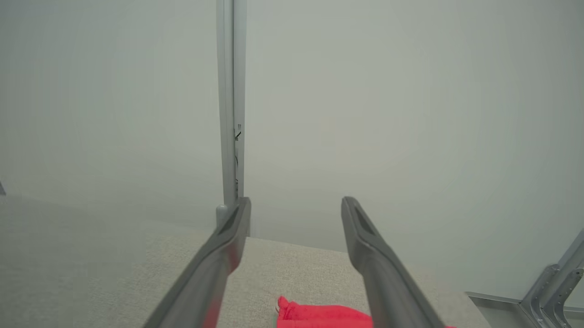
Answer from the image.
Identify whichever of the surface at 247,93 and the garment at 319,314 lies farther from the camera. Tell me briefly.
Probably the surface at 247,93.

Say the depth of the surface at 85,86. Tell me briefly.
24.5 in, roughly.

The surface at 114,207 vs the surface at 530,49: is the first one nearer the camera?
nope

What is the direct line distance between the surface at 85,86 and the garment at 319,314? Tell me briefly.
Around 33.2 in.

